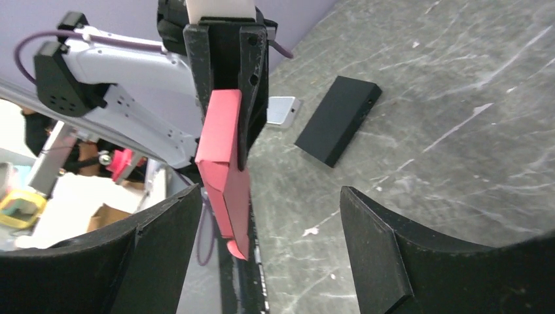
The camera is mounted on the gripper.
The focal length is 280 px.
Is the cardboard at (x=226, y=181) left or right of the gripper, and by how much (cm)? 3.5 to the left
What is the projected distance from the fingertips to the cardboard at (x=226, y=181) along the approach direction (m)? 0.035
